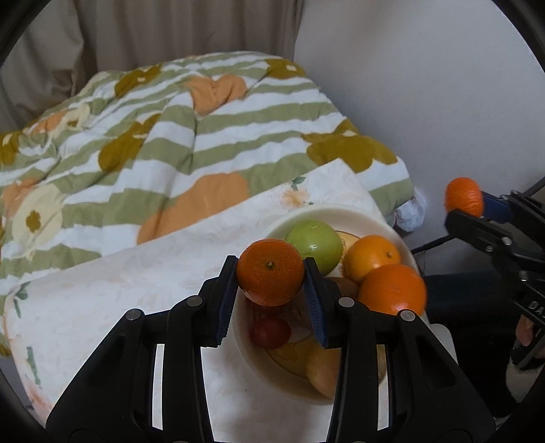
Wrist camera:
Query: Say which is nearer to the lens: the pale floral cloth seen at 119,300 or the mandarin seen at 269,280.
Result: The mandarin.
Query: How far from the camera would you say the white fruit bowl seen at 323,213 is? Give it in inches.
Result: 8.2 inches.
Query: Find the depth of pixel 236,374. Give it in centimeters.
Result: 14.9 centimeters.
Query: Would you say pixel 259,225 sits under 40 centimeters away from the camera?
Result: Yes.
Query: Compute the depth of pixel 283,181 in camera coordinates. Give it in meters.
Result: 0.411 meters.
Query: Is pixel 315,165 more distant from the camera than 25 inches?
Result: No.
